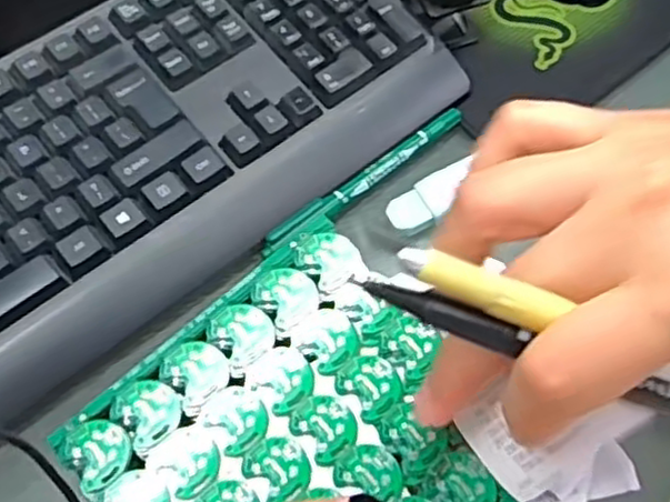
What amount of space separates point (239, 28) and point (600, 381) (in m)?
0.308

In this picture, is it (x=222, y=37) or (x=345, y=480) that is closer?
(x=345, y=480)

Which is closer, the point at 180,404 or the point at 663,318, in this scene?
the point at 663,318

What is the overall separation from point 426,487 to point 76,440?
11.7 cm

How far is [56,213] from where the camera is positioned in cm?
36.0

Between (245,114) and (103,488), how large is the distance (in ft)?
0.695

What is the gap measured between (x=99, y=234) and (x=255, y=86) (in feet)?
0.379

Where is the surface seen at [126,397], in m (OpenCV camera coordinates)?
(-0.072, 0.050, 0.257)

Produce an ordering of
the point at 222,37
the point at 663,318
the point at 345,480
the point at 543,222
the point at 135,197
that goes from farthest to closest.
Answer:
the point at 222,37 → the point at 135,197 → the point at 345,480 → the point at 543,222 → the point at 663,318

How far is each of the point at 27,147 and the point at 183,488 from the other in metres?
0.207

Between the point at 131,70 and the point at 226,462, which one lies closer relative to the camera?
the point at 226,462

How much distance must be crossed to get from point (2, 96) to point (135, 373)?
197 mm

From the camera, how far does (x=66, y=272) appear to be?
0.350 m

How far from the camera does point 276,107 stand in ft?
1.301

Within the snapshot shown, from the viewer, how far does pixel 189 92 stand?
397mm

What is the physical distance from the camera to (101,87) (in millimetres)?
388

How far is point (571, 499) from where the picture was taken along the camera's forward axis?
24.4 cm

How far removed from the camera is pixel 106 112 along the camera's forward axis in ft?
1.256

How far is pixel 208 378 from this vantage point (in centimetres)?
26.0

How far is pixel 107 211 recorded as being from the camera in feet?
1.190

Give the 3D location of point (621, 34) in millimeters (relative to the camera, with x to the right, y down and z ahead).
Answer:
(175, -132, 458)

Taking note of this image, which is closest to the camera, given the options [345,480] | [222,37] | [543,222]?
[543,222]

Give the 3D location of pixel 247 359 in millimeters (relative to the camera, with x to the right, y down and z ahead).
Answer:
(-31, 38, 262)
